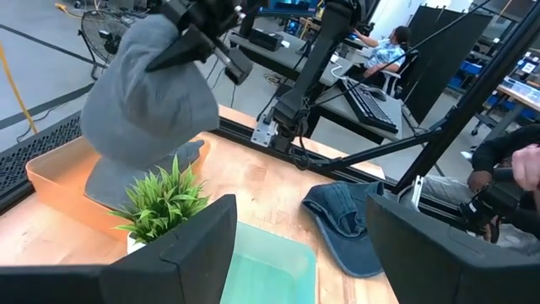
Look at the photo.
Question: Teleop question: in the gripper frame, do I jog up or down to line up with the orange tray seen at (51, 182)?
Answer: To aim directly at the orange tray seen at (51, 182), the end effector must shift, in its own frame, down.

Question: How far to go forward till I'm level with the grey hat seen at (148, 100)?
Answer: To be level with the grey hat seen at (148, 100), the gripper must still advance 23.8 centimeters.

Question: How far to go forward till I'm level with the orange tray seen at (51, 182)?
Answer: To be level with the orange tray seen at (51, 182), the gripper must still advance 24.4 centimeters.

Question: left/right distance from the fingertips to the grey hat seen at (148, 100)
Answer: Taken left-right from the claw, the grey hat seen at (148, 100) is located 16.2 centimeters left.

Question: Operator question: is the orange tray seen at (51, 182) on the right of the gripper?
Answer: no

